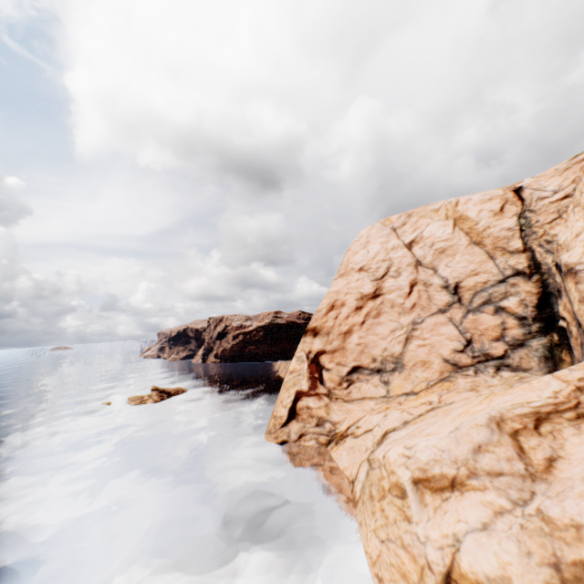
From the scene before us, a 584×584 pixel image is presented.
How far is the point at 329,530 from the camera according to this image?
16.7m

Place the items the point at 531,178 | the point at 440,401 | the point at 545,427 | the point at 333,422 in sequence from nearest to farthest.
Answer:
the point at 545,427
the point at 440,401
the point at 333,422
the point at 531,178

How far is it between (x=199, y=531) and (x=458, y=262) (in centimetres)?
3488

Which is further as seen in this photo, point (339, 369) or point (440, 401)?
point (339, 369)

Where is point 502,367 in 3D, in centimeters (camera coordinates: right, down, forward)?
(1973, 706, 2739)

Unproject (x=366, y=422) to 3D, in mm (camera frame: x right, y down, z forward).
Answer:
(6670, 11662, 26188)

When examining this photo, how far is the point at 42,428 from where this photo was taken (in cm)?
3838

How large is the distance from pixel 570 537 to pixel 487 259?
28065 mm

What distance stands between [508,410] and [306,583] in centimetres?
1277

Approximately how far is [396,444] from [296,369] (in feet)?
67.7

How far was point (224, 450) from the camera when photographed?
2827cm

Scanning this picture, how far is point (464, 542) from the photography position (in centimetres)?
1072

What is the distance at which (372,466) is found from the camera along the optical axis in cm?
1838

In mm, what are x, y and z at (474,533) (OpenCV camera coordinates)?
(6712, 8898, 10766)

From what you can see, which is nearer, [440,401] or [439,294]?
[440,401]

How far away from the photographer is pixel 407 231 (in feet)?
139

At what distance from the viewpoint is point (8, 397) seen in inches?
2370

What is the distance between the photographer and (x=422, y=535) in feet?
39.5

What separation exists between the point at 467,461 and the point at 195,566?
46.9 ft

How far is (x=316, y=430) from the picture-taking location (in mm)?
29297

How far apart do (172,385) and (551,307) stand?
63.2m

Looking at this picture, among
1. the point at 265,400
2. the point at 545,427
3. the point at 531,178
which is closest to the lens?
the point at 545,427

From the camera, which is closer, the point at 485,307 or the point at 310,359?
the point at 485,307
